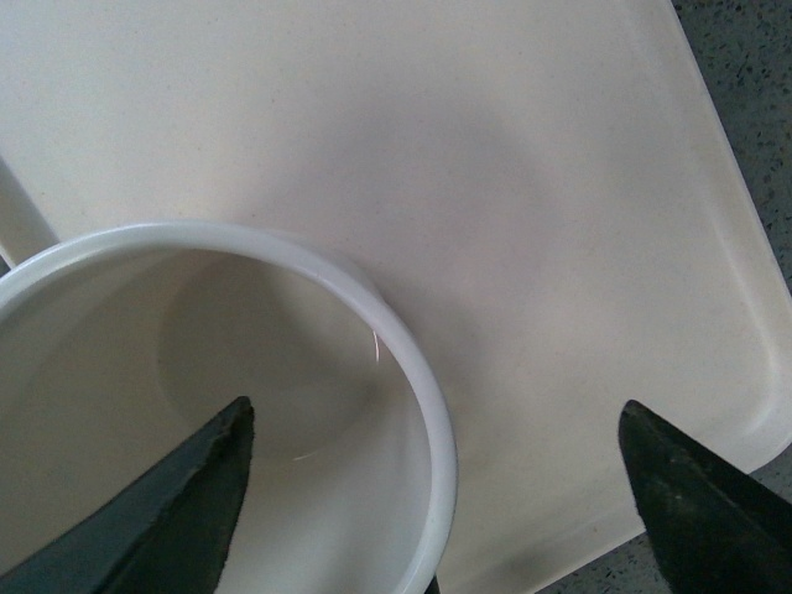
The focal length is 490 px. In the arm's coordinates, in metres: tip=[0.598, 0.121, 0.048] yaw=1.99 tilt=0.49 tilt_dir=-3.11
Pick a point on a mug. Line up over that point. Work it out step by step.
Mug: at (339, 446)
Spot straight below the gripper: (435, 413)
Gap right in the image ≈ -0.012 m
Gap up in the image ≈ -0.033 m
Image right, in the arm's axes = (cos(yaw), sin(yaw)) = (cos(1.99), sin(1.99)) = (-0.407, 0.913)
Image up, in the arm's axes = (-sin(yaw), cos(yaw)) = (-0.913, -0.407)
Move = gap right · image right + gap up · image up = -0.012 · (-0.407, 0.913) + (-0.033) · (-0.913, -0.407) = (0.035, 0.002) m
New position = tip + move = (0.598, 0.121) + (0.035, 0.002) = (0.633, 0.123) m
Distance to move = √(0.035² + 0.002²) = 0.035 m
Lined up already (within 0.02 m)? 0.035 ≥ 0.02, so no
